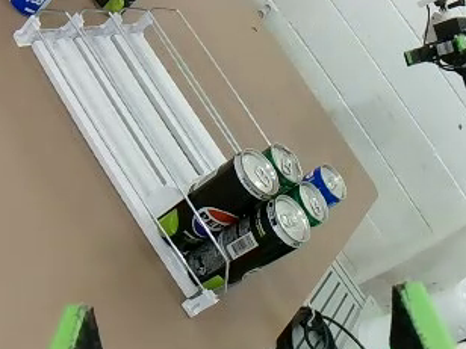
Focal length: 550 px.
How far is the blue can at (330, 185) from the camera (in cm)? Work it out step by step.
Real size ≈ 4.9 cm
Edge pixels: (315, 169), (341, 198)
Size in the image = √((341 - 315)² + (198 - 169)²) = 39 px
Depth = focal length × real size / size in the image = 550 × 4.9 / 39 = 69.1 cm
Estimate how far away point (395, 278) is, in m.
2.202
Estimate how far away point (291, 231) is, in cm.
52.9
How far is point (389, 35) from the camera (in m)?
2.064
